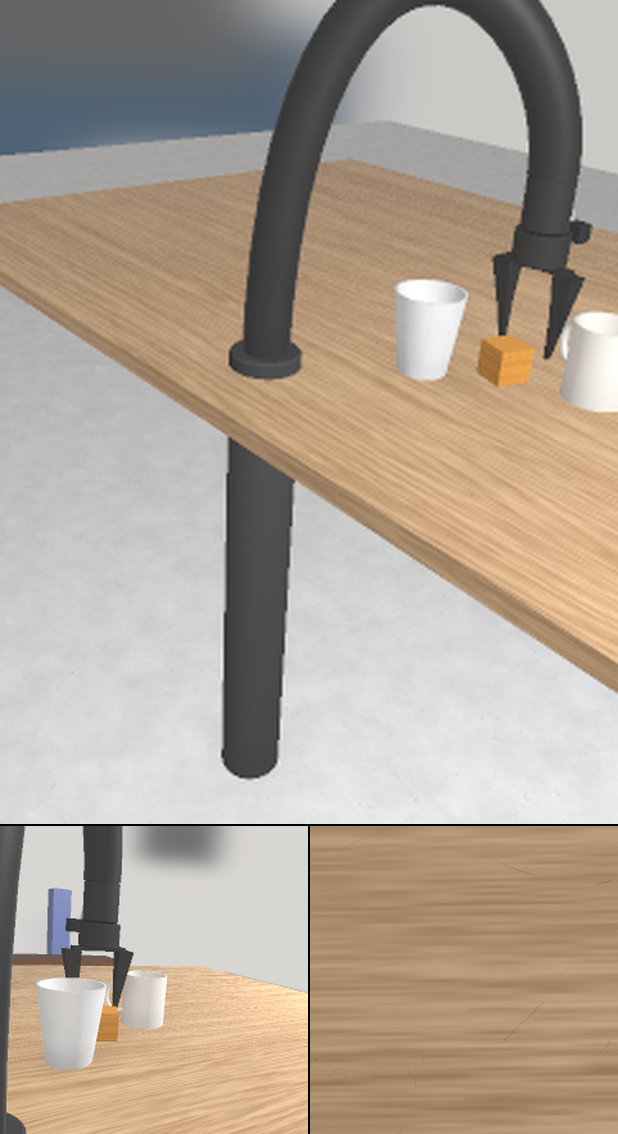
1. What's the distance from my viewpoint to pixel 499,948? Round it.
0.16m
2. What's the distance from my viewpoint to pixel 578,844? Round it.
0.16m
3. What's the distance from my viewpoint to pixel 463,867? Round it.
0.16m
